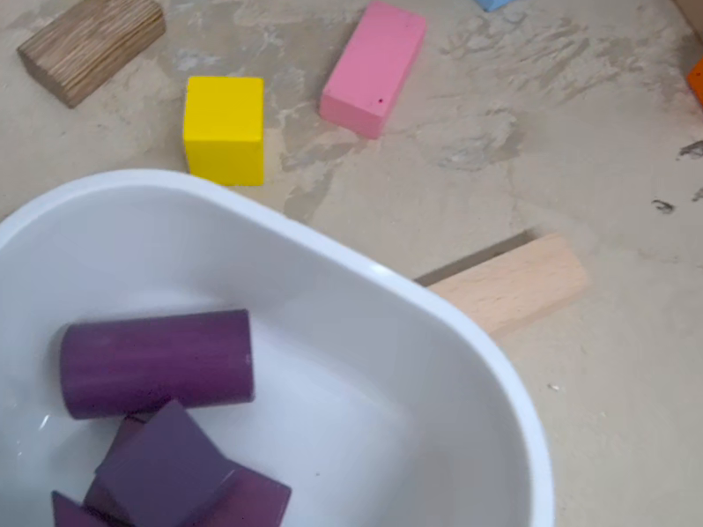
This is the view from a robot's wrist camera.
Does the pink bar at pixel (x=361, y=92) fit in 1 centimetre of space side to side? Write 1 for yes and 0 for no. 0
If I'm looking through this camera, how far away is the pink bar at pixel (x=361, y=92)? about 25.1 centimetres
